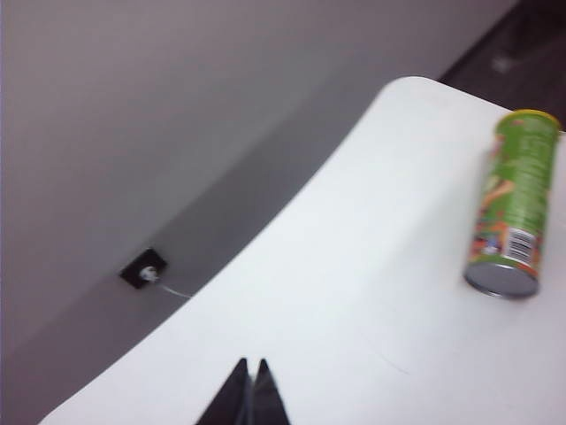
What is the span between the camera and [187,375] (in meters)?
0.441

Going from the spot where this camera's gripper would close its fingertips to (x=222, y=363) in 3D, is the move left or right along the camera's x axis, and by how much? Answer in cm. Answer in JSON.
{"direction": "left", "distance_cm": 6.5}

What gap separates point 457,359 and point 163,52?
0.614 metres

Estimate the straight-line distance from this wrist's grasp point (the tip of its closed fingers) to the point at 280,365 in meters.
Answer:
0.357

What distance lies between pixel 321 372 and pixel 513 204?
25.8 cm

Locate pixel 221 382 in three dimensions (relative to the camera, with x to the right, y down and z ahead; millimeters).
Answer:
(-74, 180, 431)

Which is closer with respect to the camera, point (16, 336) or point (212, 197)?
point (16, 336)

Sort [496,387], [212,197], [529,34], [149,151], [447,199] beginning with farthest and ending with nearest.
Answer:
1. [529,34]
2. [212,197]
3. [149,151]
4. [447,199]
5. [496,387]

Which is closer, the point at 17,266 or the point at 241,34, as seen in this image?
the point at 17,266

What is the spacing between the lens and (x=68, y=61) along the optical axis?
0.566m

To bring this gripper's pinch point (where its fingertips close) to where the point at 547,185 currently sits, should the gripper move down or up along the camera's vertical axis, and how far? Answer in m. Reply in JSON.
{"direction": "up", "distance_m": 0.067}

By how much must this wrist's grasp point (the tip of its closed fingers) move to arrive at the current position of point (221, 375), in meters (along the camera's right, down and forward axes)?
(-0.065, 0.137, 0.340)

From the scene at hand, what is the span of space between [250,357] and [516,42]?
1.781 metres

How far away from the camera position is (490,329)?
0.408 m

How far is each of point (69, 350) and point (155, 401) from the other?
567mm

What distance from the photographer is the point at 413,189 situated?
515mm

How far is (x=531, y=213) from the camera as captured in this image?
0.396 m

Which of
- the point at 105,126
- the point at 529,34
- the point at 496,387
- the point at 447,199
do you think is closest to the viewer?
the point at 496,387

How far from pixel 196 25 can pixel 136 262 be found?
49.9 cm

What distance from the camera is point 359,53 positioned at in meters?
1.058

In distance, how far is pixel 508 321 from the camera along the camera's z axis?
0.408 metres

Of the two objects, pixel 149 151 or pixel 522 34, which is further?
pixel 522 34

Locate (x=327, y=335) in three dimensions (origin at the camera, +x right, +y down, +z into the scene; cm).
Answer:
(4.0, 13.2, 43.7)

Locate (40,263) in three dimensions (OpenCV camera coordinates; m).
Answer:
(-0.440, 0.088, 0.710)

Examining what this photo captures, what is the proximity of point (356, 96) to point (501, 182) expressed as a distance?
31.34 inches

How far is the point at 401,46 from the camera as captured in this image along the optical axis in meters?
1.192

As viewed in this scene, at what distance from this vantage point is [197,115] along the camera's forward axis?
0.784 metres
